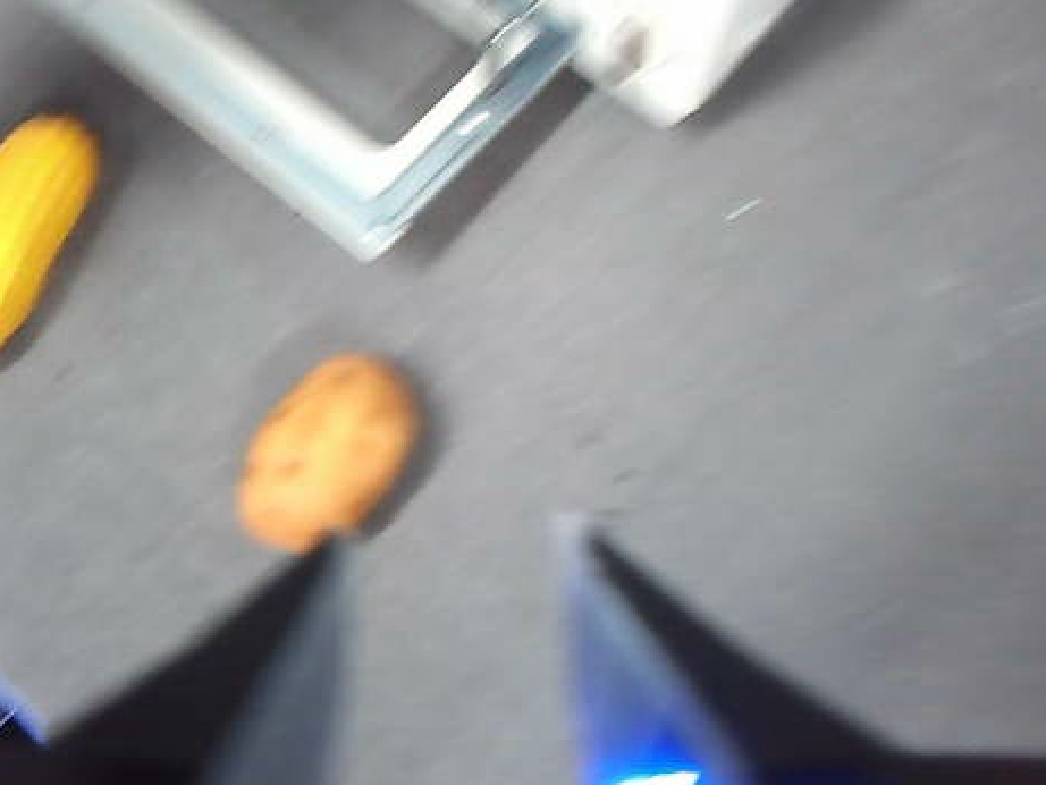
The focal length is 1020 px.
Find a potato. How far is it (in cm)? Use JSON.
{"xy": [330, 450], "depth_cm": 43.4}
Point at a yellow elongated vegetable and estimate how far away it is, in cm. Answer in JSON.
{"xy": [37, 178], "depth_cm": 49.1}
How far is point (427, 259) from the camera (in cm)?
52.4
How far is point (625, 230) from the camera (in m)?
0.529
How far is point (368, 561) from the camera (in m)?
0.474
